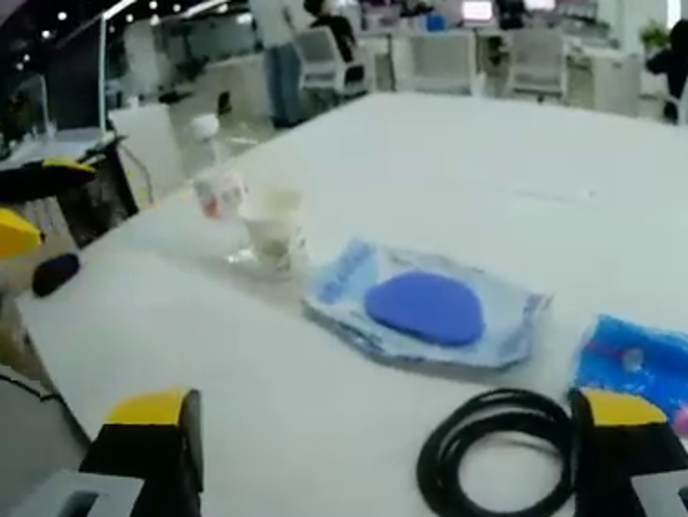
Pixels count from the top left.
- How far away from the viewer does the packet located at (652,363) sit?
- Approx. 22.1 centimetres
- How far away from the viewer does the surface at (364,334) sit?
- Approx. 32.9 centimetres
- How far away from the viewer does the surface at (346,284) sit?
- Approx. 38.0 centimetres
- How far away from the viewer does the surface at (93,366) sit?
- Approx. 33.8 centimetres
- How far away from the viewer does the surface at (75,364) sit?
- Approx. 34.0 centimetres
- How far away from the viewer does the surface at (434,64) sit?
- Approx. 271.3 centimetres
